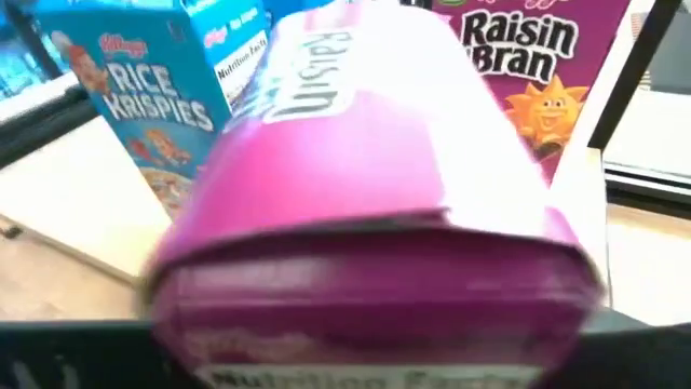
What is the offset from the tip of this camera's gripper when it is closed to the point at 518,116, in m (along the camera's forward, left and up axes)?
(0.050, -0.066, 0.055)

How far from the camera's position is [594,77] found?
13.9 cm

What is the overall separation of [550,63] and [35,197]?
31.5cm

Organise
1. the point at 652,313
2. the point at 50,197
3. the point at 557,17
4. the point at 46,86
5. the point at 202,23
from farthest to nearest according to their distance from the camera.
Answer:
the point at 46,86
the point at 50,197
the point at 652,313
the point at 557,17
the point at 202,23

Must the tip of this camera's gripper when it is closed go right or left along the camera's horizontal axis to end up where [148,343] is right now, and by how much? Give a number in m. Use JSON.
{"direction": "left", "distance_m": 0.031}

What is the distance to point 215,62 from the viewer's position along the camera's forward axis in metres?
0.109

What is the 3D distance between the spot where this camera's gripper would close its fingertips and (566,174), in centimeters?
17.2

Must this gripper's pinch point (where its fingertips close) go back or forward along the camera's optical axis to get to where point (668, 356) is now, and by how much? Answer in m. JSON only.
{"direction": "back", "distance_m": 0.069}

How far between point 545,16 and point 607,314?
0.379 feet

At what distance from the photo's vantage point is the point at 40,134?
1.261 feet

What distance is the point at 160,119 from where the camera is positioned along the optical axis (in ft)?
0.434

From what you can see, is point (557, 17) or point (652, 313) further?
point (652, 313)

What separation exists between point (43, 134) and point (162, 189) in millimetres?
338

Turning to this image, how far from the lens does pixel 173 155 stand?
14.5 centimetres

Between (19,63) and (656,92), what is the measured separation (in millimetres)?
3865

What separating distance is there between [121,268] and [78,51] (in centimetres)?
11.2

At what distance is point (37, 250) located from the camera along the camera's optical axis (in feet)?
0.867

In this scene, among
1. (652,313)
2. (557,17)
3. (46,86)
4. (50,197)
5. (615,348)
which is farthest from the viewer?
(46,86)

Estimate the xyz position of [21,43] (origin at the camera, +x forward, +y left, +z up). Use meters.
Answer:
(2.174, 2.061, 0.946)

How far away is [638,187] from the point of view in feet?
0.833

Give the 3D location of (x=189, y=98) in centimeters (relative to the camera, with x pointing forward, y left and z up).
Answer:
(12.1, 5.6, 3.3)

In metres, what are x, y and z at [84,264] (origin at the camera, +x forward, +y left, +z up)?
(0.251, 0.192, -0.050)

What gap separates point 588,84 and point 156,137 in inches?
6.97

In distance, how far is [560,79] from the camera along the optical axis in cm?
14.4

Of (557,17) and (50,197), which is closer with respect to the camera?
(557,17)

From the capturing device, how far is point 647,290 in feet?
0.673

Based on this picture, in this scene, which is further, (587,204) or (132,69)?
(587,204)
